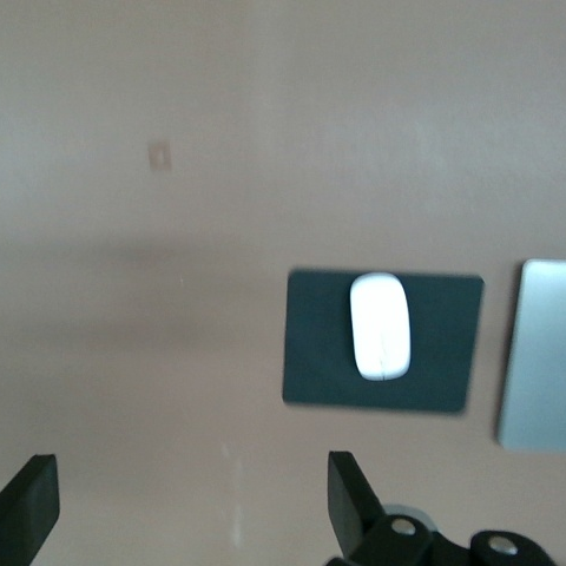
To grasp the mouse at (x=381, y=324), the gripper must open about 59 mm.
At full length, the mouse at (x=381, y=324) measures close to 121 mm.
